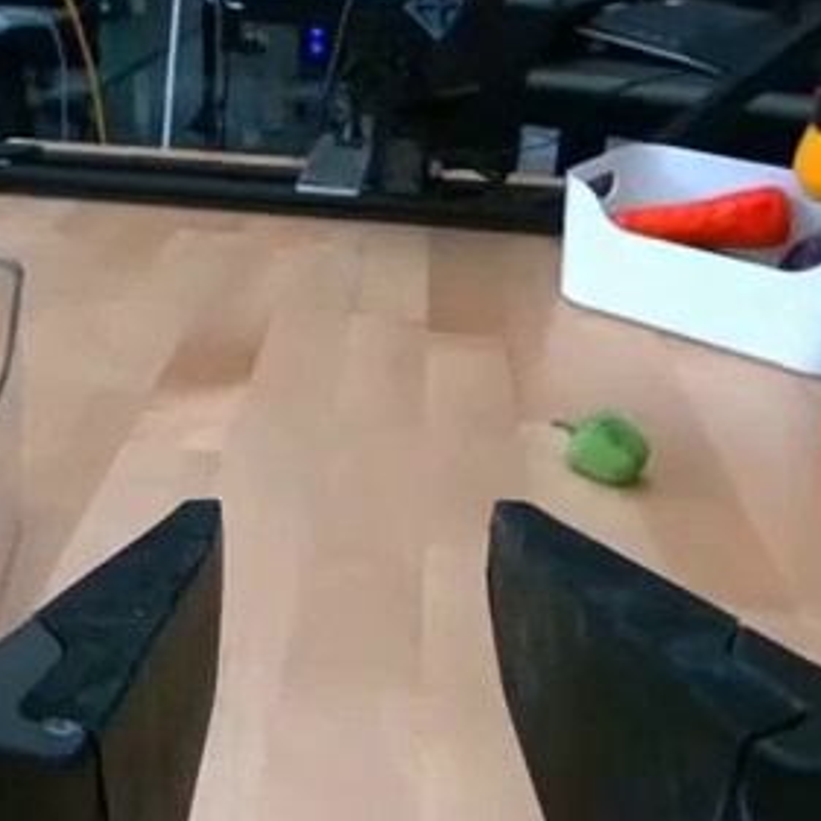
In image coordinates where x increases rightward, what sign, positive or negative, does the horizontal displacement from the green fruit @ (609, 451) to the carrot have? positive
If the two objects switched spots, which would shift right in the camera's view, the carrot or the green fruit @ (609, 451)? the green fruit
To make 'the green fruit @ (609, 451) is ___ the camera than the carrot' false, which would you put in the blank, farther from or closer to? farther from
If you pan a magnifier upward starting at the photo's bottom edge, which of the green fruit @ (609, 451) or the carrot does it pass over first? the green fruit
